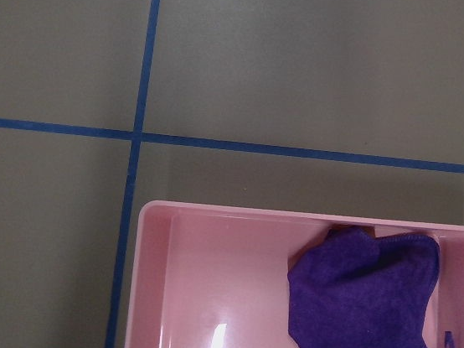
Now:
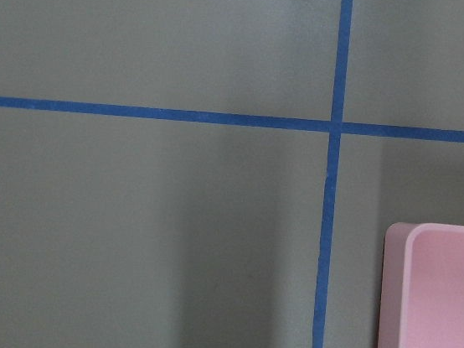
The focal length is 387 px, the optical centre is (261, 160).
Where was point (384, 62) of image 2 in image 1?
[176, 88]
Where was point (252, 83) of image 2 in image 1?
[71, 100]
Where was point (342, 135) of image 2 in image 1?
[141, 143]
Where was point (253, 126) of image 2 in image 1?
[70, 134]
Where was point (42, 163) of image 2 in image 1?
out of view
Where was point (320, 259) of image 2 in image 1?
[119, 241]
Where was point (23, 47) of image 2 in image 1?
out of view
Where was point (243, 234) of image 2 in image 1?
[56, 221]
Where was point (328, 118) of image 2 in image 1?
[132, 129]
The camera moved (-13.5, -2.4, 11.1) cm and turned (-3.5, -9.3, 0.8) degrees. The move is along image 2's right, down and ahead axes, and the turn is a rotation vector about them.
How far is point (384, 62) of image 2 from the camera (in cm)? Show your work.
In image 1: (176, 88)
Lens distortion: small
Corrected for the turn = (176, 88) rotated by (3.5, 9.3, -0.8) degrees = (238, 66)
Disparity in x = 238 − 384 = -146 px
Pixels from centre = 238 − 261 = -23 px
Depth = (focal length × move right − pixels from centre × move ahead) / disparity = (387 × (-13.5) − (-23) × 11.1) / (-146) = (-5224.5 − (-255.3)) / (-146) = -4969.2 / (-146) = 34.0 cm
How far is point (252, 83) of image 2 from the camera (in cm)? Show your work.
In image 1: (71, 100)
Lens distortion: small
Corrected for the turn = (71, 100) rotated by (3.5, 9.3, -0.8) degrees = (141, 82)
Disparity in x = 141 − 252 = -111 px
Pixels from centre = 141 − 261 = -120 px
Depth = (focal length × move right − pixels from centre × move ahead) / disparity = (387 × (-13.5) − (-120) × 11.1) / (-111) = (-5224.5 − (-1332)) / (-111) = -3892.5 / (-111) = 35.1 cm
